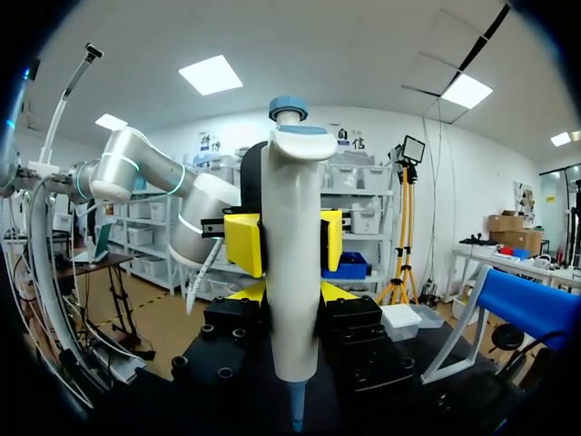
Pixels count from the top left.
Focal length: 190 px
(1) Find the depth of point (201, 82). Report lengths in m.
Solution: 1.67 metres
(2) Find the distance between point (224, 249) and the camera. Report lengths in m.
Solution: 1.92 metres
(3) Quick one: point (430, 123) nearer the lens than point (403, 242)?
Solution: no
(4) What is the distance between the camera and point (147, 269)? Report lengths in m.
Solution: 2.14 metres
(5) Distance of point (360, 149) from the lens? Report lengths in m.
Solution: 2.24 metres
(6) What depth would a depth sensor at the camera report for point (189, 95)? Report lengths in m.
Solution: 1.94 metres
